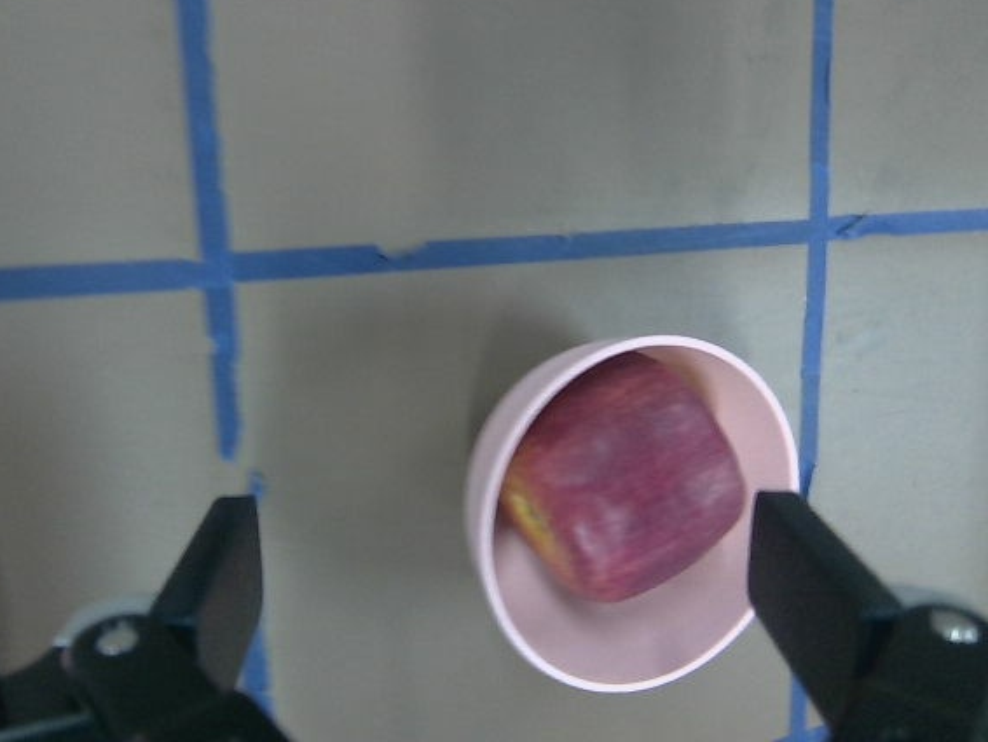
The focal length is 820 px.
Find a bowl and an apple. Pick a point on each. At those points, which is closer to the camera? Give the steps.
Bowl: at (644, 641), depth ≈ 29.0 cm
Apple: at (622, 493), depth ≈ 24.7 cm
Comparison: 24.7 < 29.0
Closer to the camera: apple
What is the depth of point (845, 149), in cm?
33.9
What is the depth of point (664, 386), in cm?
25.8
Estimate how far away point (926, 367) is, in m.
0.374
